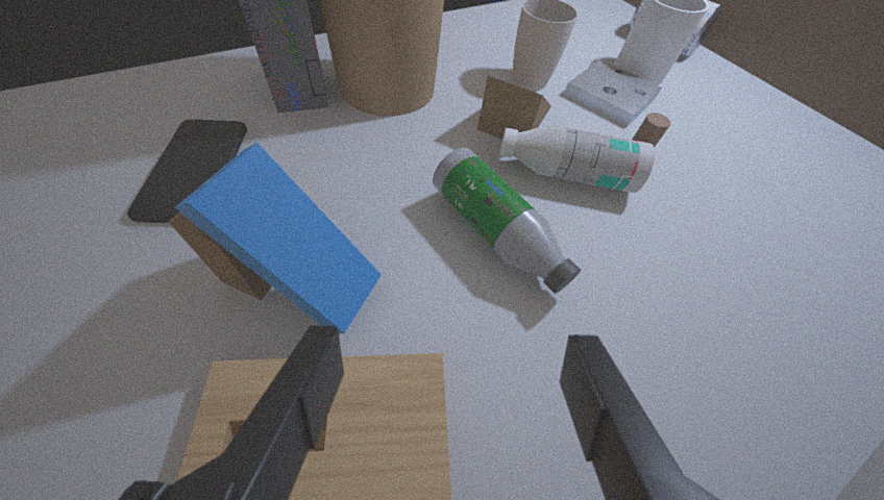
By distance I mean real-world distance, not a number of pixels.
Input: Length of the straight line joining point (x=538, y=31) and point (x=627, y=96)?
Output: 15.3 centimeters
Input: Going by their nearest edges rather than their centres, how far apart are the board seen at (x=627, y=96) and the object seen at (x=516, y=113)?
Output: 3.7 centimeters
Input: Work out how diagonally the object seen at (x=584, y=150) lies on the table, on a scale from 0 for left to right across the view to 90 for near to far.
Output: 12°
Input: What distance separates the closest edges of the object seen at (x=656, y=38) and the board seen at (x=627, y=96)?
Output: 1.2 centimeters
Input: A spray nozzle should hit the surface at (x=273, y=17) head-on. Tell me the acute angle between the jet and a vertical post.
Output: 90°
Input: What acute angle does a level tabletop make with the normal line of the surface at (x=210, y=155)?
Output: 90°
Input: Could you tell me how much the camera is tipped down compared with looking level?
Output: 56°
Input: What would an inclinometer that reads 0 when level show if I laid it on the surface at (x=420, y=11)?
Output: 89°
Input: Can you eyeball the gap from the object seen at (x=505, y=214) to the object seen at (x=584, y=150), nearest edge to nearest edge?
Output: 3.6 centimeters
